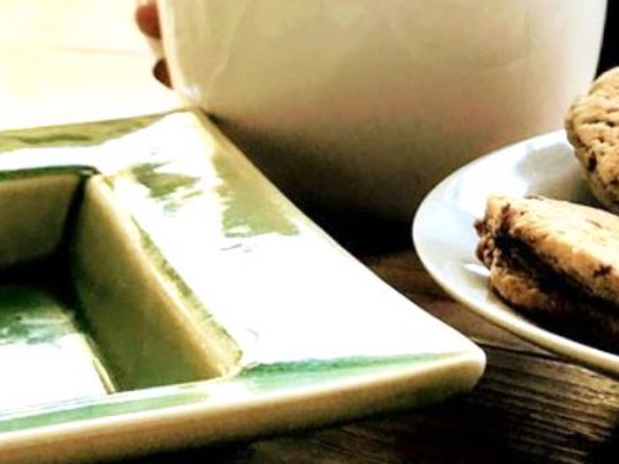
Where along the depth axis is the white container, counting from the camera? No need to be exact. Tell me briefly. The depth is 460 millimeters.
